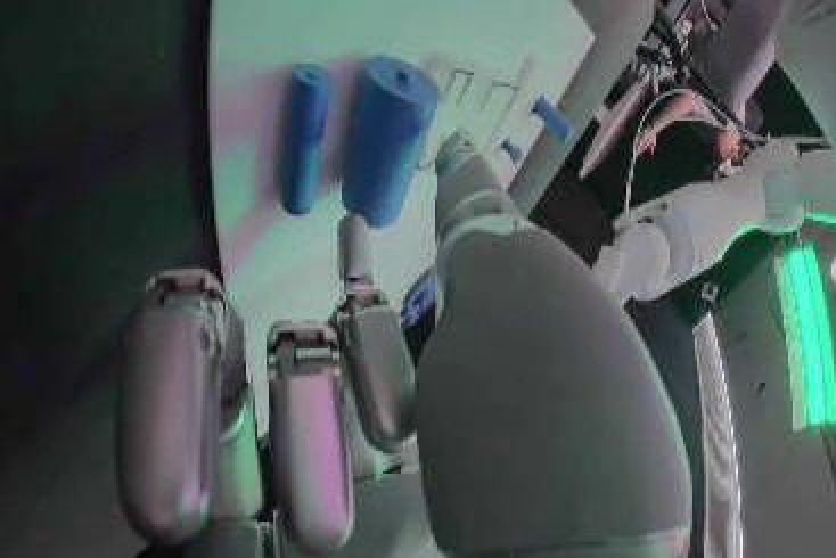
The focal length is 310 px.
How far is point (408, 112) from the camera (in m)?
0.11
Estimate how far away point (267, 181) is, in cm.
11.5
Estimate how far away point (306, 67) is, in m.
0.09
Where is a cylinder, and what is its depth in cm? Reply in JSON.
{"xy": [397, 103], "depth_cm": 10.6}
